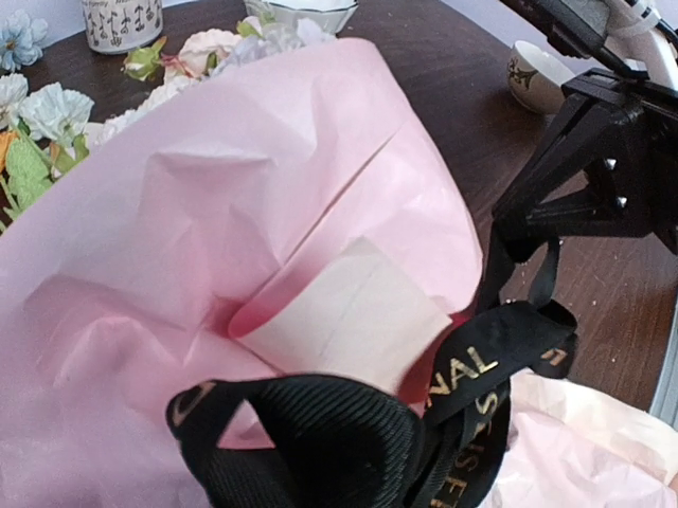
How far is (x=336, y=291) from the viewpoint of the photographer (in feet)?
0.314

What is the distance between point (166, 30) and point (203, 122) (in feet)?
1.217

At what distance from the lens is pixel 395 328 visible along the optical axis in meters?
0.105

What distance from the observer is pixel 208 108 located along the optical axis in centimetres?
7.8

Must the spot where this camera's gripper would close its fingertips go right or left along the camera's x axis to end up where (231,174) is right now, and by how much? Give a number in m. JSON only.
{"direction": "left", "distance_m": 0.031}

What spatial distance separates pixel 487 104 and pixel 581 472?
38.8cm

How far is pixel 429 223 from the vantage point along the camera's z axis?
123 mm

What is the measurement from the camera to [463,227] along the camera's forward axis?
0.434 feet

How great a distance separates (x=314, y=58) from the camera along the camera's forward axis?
0.097 m

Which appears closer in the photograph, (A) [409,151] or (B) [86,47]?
(A) [409,151]

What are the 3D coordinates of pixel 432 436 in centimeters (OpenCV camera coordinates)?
(2.5, 5.0, 9.4)

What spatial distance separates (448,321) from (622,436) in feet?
0.469

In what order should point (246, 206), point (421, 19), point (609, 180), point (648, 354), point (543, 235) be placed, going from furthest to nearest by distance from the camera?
1. point (421, 19)
2. point (648, 354)
3. point (543, 235)
4. point (609, 180)
5. point (246, 206)

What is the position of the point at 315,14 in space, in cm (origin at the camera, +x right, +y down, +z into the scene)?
(-3.4, -26.3, 30.9)

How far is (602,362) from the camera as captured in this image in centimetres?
23.9

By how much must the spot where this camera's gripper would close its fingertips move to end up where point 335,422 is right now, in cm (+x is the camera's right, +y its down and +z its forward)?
(-0.3, -2.6, -3.6)

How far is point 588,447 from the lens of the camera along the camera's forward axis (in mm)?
136

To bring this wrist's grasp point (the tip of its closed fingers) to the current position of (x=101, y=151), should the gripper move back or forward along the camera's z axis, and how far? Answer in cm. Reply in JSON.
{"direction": "back", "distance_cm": 2.7}

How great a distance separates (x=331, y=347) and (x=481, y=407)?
52mm

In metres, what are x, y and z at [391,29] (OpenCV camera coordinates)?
(0.060, -0.328, 0.418)

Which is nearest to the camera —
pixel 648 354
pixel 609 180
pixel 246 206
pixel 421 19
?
pixel 246 206

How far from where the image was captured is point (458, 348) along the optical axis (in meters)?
0.111

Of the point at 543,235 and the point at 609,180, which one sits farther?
the point at 543,235

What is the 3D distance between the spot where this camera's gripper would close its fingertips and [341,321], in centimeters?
3.8

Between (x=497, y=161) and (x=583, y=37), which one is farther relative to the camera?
(x=497, y=161)

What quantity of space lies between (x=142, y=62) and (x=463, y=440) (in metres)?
0.311
